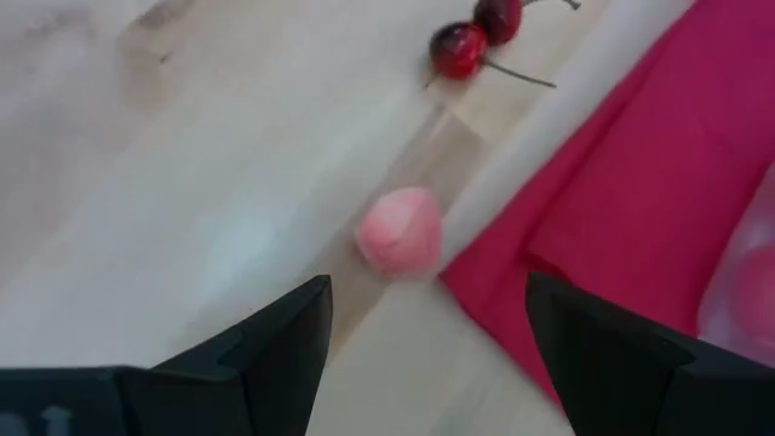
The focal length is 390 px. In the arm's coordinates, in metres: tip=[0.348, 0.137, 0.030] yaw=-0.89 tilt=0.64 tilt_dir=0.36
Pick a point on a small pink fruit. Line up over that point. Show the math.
Small pink fruit: at (400, 233)
Spot straight below the gripper: (398, 297)
Gap right in the image ≈ -0.005 m
Gap up in the image ≈ 0.018 m
Image right, in the arm's axes = (cos(yaw), sin(yaw)) = (cos(-0.89), sin(-0.89)) = (0.629, -0.777)
Image up, in the arm's axes = (-sin(yaw), cos(yaw)) = (0.777, 0.629)
Move = gap right · image right + gap up · image up = -0.005 · (0.629, -0.777) + 0.018 · (0.777, 0.629) = (0.011, 0.015) m
Goal = tip + move = (0.348, 0.137) + (0.011, 0.015) = (0.359, 0.152) m
Length of the move = √(0.011² + 0.015²) = 0.019 m
Lined up to begin with (within 0.02 m)? 0.019 < 0.02, so yes
